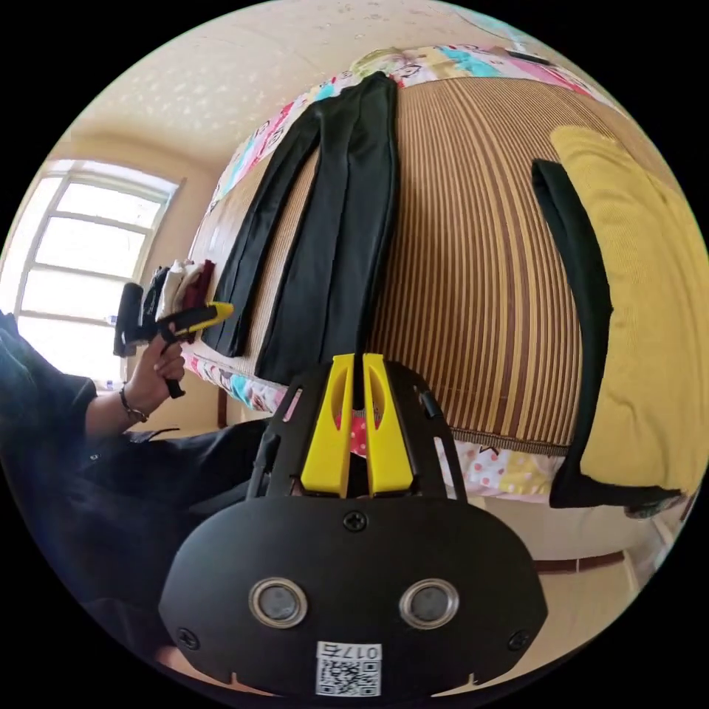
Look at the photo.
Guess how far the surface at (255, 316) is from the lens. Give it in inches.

The distance from the camera to the surface at (255, 316) is 15.7 in.

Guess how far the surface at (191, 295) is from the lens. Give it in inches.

The distance from the camera to the surface at (191, 295) is 23.5 in.

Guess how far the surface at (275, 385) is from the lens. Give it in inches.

The distance from the camera to the surface at (275, 385) is 12.9 in.

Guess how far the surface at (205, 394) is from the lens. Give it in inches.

The distance from the camera to the surface at (205, 394) is 63.3 in.

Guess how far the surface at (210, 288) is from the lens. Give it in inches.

The distance from the camera to the surface at (210, 288) is 24.3 in.

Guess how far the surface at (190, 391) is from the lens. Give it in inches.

The distance from the camera to the surface at (190, 391) is 58.7 in.

